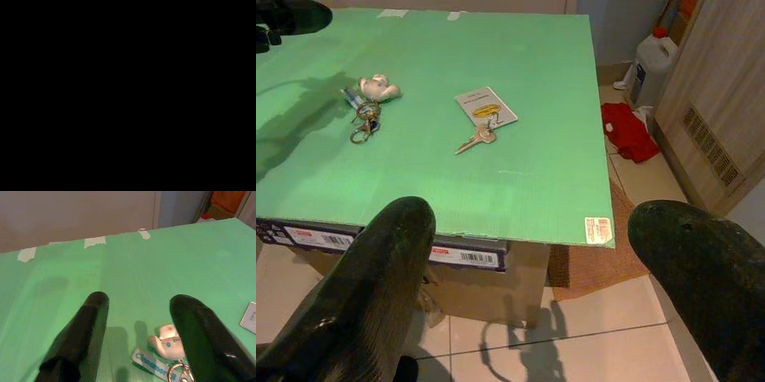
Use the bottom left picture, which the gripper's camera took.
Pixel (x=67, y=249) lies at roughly 333 mm from the camera.
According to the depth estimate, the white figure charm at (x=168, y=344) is 184 mm from the camera.
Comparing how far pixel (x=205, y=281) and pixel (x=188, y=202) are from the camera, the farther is pixel (x=188, y=202).
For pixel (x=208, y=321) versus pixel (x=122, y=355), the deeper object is pixel (x=122, y=355).
